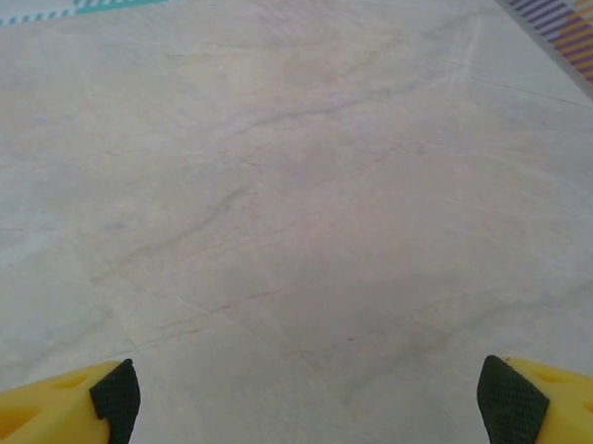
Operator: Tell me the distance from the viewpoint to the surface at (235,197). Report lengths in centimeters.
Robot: 23.3
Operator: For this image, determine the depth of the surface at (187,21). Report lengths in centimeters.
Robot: 35.0
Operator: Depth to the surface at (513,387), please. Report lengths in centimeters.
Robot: 7.7
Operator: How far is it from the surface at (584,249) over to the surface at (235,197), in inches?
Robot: 7.4
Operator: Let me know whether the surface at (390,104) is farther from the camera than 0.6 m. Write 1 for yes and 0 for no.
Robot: 0
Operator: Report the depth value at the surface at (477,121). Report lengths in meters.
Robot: 0.260
